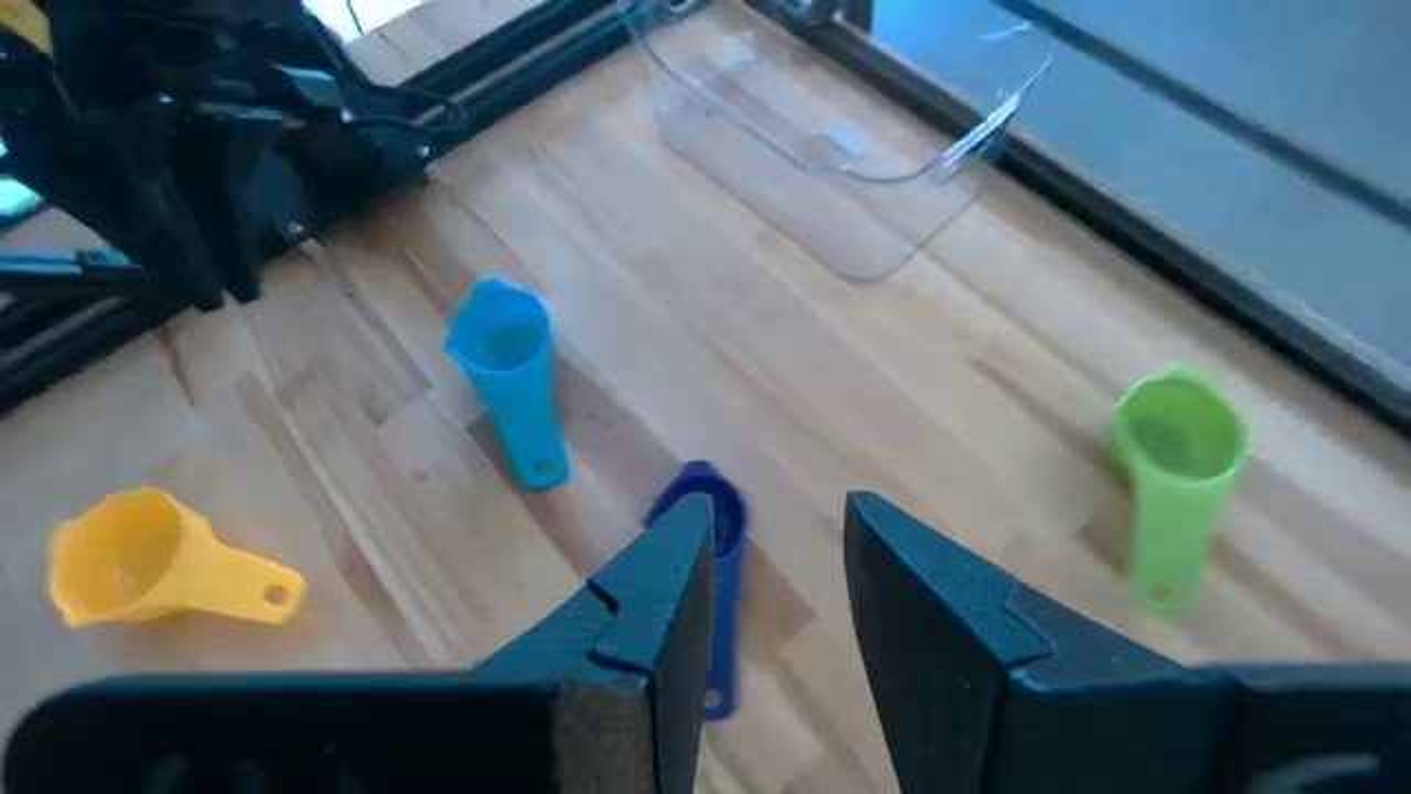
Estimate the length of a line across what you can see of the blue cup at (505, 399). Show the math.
True size ≈ 12.9 cm
Edges: (490, 279), (516, 475)
Size in the image = √((516 - 490)² + (475 - 279)²) = 198 px
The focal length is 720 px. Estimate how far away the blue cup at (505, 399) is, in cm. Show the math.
Depth = focal length × true size / size in the image = 720 × 12.9 / 198 = 46.9 cm
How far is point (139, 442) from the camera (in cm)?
46.5
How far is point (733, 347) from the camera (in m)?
0.470
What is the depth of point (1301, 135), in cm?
165.8
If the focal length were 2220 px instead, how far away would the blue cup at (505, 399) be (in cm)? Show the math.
Depth = focal length × true size / size in the image = 2220 × 12.9 / 198 = 144.6 cm
